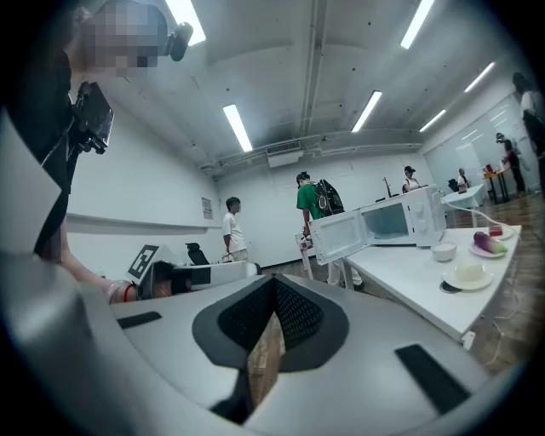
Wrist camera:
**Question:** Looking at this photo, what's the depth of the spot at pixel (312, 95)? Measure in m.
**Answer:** 2.044

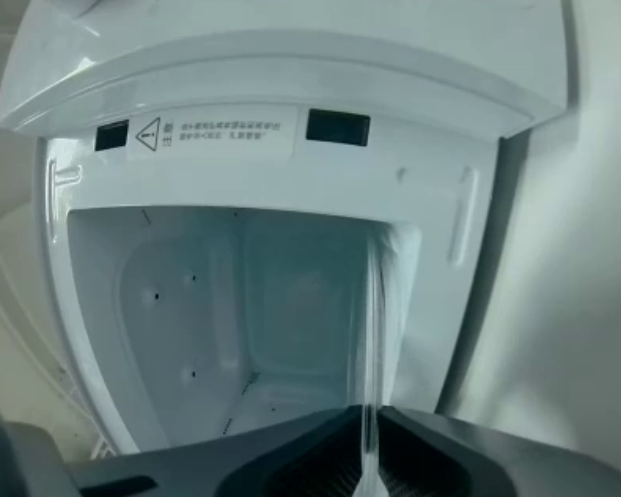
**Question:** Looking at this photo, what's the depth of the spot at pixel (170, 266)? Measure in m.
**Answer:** 0.223

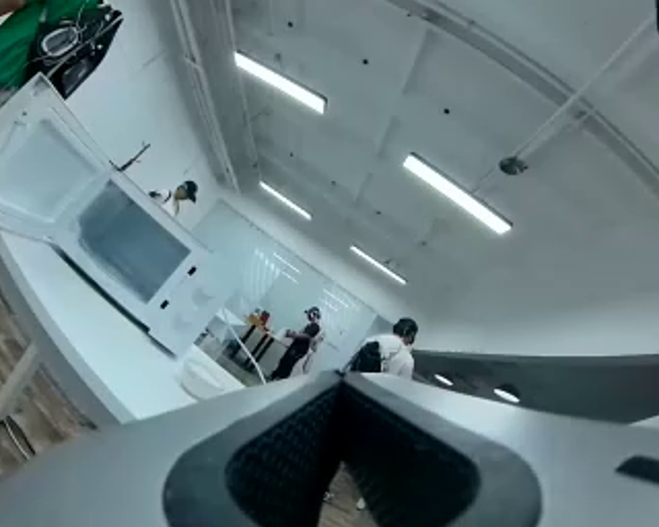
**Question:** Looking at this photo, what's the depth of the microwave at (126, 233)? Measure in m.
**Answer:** 0.682

